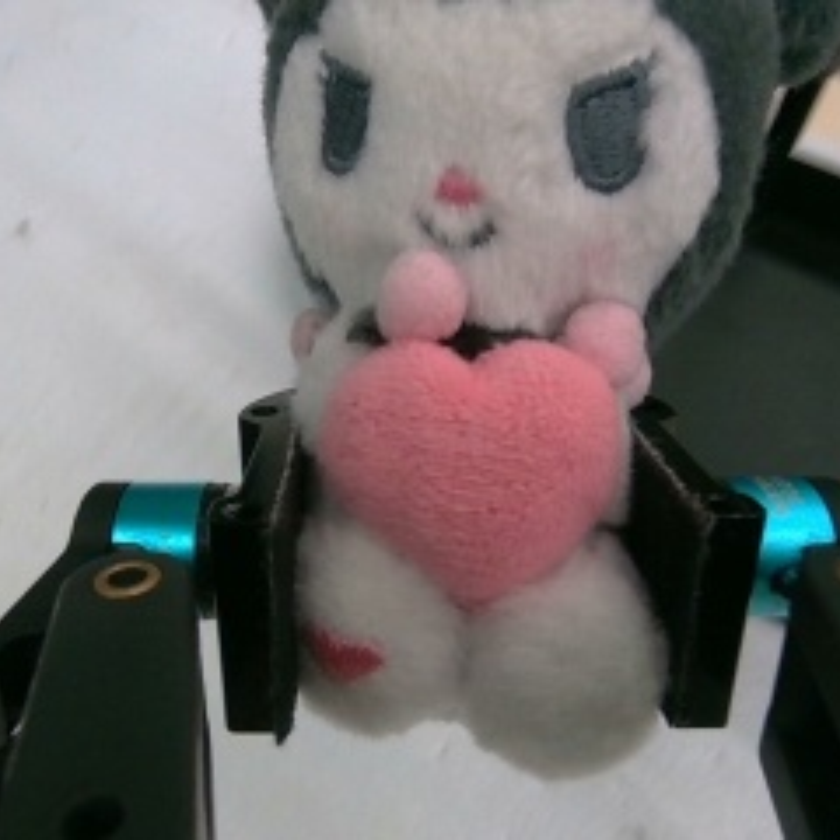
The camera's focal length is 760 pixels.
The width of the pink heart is 2.9 cm.
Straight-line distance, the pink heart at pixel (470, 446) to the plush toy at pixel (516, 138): 3.1 cm.
